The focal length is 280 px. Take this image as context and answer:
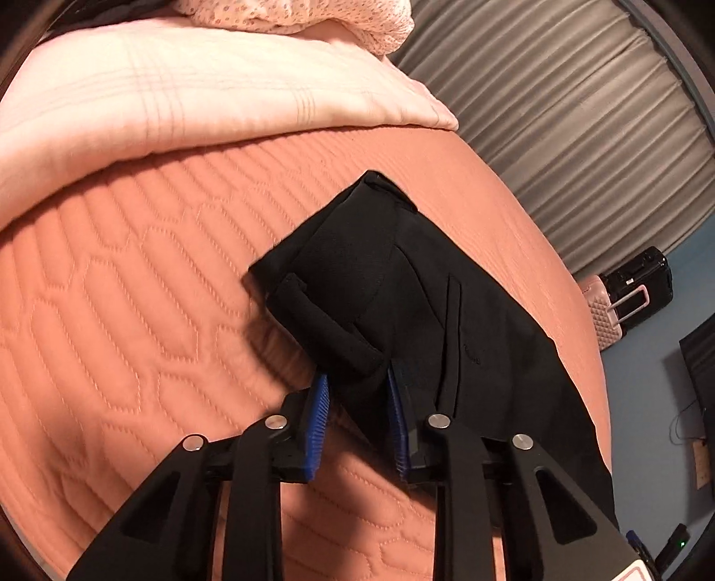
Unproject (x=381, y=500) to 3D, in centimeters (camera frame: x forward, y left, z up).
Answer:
(11.0, -1.1, -9.8)

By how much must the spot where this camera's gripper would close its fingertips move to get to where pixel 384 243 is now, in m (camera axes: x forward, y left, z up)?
(0.026, -0.015, 0.067)

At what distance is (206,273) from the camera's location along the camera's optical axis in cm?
11.8

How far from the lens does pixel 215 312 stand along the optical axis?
113 mm

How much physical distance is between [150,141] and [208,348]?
12.3 centimetres

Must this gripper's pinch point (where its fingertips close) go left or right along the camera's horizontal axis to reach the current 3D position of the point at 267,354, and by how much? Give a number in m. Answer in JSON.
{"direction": "left", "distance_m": 0.041}

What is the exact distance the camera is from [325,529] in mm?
90

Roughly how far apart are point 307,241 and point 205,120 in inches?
4.43

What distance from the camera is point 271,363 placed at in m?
0.12

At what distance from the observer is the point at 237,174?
0.526ft

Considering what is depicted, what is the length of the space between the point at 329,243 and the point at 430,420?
0.09 m

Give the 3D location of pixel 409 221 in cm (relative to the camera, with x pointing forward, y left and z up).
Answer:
(18.9, -3.6, 5.5)

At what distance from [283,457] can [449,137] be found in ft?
3.10

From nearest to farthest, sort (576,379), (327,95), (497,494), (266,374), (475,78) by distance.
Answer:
(497,494) → (266,374) → (327,95) → (576,379) → (475,78)

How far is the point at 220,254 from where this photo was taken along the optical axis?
12.7 centimetres

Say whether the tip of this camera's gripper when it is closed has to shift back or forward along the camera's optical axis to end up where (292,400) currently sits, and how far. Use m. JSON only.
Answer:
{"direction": "back", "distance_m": 0.042}

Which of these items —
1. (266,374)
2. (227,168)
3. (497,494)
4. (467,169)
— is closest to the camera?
(497,494)

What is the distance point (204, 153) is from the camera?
149 millimetres

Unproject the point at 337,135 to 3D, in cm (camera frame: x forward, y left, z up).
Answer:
(27.1, 2.4, 18.3)

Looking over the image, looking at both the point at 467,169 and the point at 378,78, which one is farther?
the point at 467,169

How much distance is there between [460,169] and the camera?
0.55 m

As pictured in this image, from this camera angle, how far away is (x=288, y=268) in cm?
12.0

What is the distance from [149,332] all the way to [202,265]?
4.3 centimetres

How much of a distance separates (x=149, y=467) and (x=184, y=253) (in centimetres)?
9.8

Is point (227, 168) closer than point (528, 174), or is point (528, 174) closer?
point (227, 168)

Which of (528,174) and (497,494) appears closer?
(497,494)

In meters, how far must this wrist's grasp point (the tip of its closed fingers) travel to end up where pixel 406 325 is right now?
0.04
